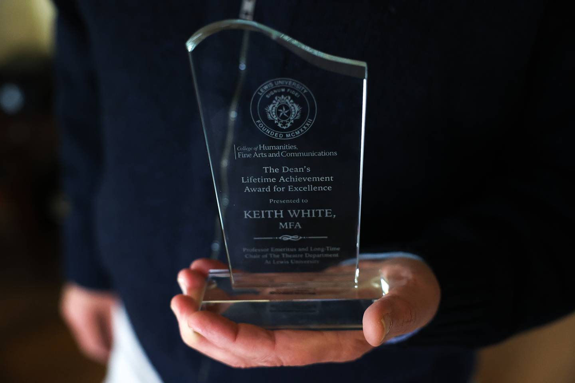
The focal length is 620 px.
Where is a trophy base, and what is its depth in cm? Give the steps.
Pixel: (293, 298)
Endpoints: (203, 298), (381, 296)
Apparent size = √((381 − 203)² + (298 − 296)²) = 178 px
True size ≈ 10.3 cm
Depth = focal length × true size / apparent size = 620 × 10.3 / 178 = 35.9 cm
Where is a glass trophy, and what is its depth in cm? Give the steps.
Pixel: (285, 178)
Endpoints: (260, 24), (308, 327)
Apparent size = √((308 − 260)² + (327 − 24)²) = 307 px
True size ≈ 17.0 cm
Depth = focal length × true size / apparent size = 620 × 17.0 / 307 = 34.3 cm
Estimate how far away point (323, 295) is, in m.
0.36
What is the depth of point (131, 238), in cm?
45.3
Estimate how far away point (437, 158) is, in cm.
41.1
